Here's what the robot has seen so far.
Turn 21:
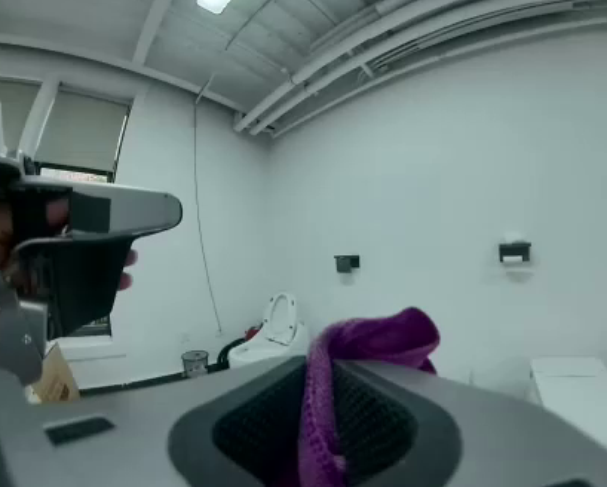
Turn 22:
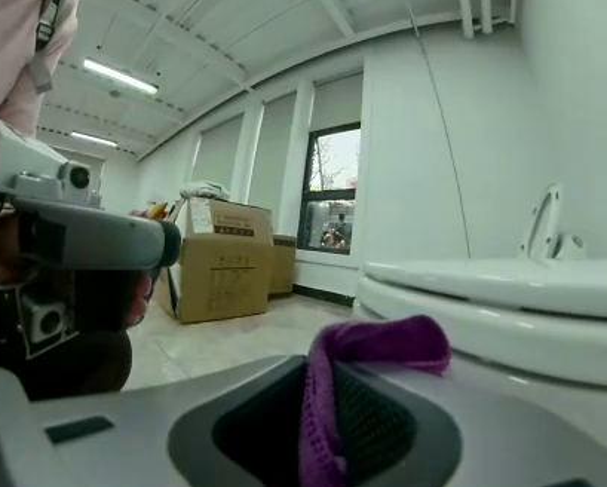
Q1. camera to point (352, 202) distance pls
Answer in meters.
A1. Roughly 2.20 m.

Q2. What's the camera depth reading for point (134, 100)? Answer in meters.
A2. Roughly 3.23 m.

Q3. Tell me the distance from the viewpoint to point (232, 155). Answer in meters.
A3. Roughly 3.21 m.

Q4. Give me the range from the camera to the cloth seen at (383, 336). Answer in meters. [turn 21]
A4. Roughly 0.10 m.

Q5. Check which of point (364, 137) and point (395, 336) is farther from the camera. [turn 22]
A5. Point (364, 137).

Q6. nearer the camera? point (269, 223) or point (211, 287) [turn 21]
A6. Point (211, 287).

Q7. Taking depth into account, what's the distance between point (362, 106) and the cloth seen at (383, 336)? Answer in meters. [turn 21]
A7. Roughly 2.11 m.

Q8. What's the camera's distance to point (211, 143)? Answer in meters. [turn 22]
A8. Roughly 3.67 m.

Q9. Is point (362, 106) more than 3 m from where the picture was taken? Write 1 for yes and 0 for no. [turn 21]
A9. 0

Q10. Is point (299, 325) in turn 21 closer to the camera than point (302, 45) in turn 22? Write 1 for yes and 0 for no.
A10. 1

